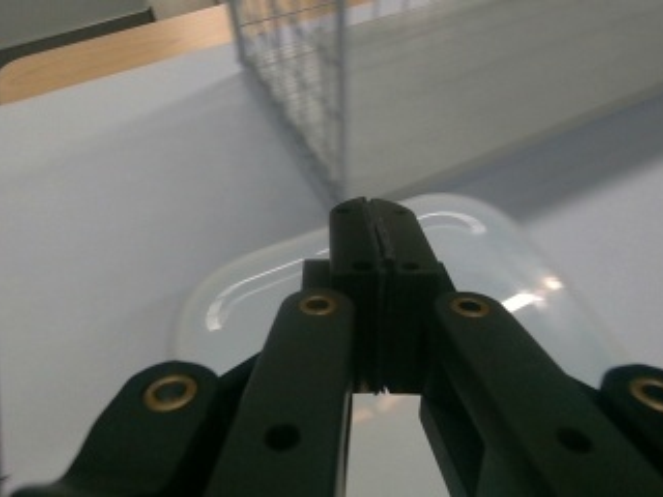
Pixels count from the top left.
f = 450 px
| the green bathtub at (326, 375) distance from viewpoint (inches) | no green bathtub in this image |
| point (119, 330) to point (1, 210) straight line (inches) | 4.5 |
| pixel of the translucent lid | (241, 290) |
